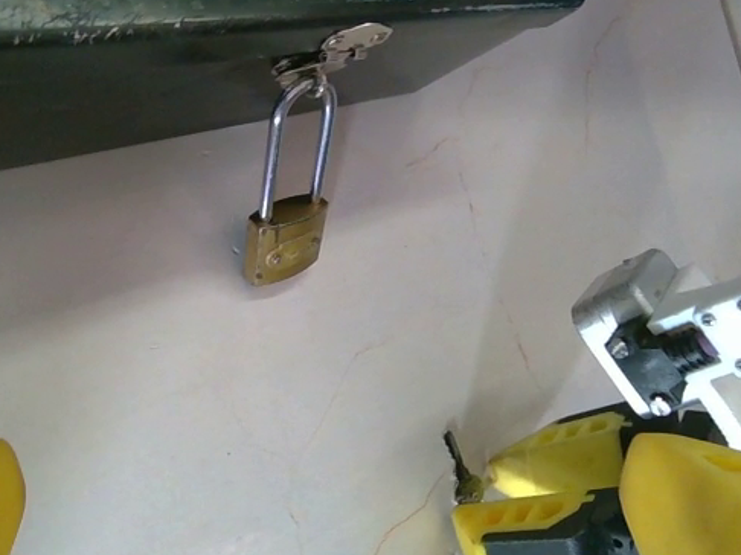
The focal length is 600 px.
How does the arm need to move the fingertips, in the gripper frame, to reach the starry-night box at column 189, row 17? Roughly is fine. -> I'd say 3 cm left, 6 cm up and 6 cm forward.
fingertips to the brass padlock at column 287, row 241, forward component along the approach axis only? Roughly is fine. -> That'd be 11 cm.
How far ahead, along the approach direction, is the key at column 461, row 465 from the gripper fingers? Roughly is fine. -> 12 cm more.
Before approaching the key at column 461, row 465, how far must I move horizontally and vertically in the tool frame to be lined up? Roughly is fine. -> To line the gripper up with the key at column 461, row 465 in its own frame, it should move 6 cm right and 12 cm down.
